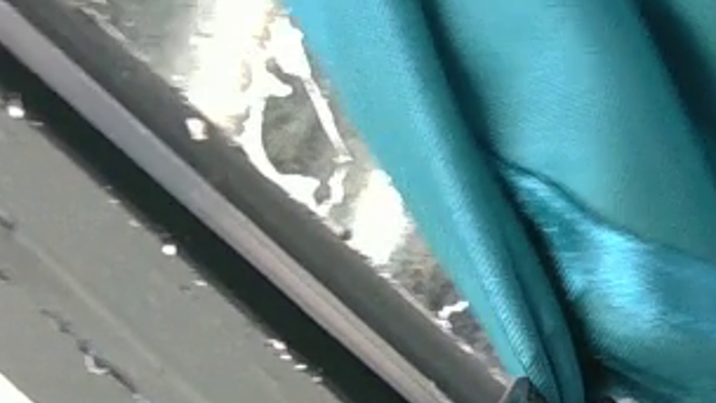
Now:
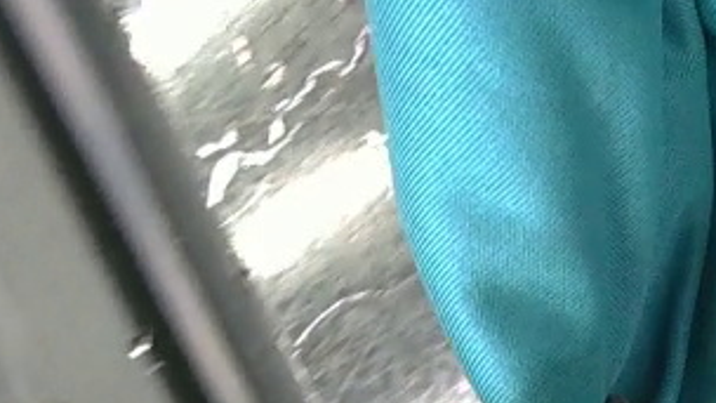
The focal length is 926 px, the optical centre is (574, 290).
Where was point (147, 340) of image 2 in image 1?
[18, 101]
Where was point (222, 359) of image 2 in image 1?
[73, 77]
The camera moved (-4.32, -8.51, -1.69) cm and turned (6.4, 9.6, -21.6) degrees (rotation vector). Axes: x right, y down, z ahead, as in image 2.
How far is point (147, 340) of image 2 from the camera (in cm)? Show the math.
Match in image 1: (18, 101)
Lens distortion: too large to triangulate
Depth by eye: about 21.6 cm
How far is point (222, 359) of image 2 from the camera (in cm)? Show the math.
Match in image 1: (73, 77)
Lens distortion: small
Without the rotation = (73, 77) rotated by (-6.4, -9.6, 21.6) degrees = (-17, -45)
Parallax in y = -45 - 359 = -404 px
Pixels from centre = -45 - 290 = -335 px
Depth = (focal length * move down - pixels from centre * move ahead) / parallax = (926 * (-8.51) - (-335) * (-1.69)) / (-404) = (-7880.26 - 566.15) / (-404) = -8446.41 / (-404) = 20.9 cm
